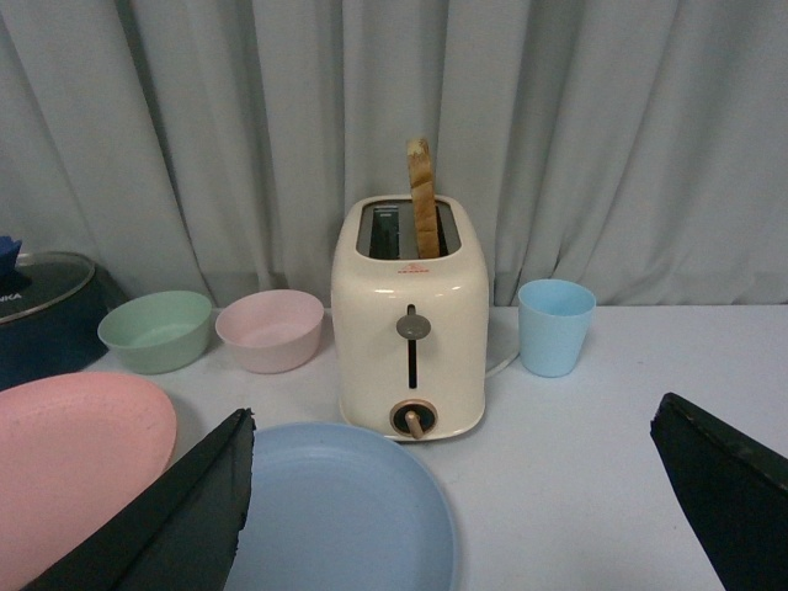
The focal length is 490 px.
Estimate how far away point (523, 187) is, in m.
0.525
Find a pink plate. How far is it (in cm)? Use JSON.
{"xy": [86, 437], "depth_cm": 43.3}
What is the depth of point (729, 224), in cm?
55.0
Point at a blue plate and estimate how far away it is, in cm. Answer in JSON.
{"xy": [349, 516], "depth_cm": 36.5}
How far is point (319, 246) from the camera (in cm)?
55.6
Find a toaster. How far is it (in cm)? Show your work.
Pixel: (409, 314)
Opposite edges: (333, 317), (486, 317)
Size in the image = 486 - 333 = 153 px
Actual size ≈ 11.9 cm
Depth = focal length · actual size / size in the image = 490 · 11.9 / 153 = 38.1 cm
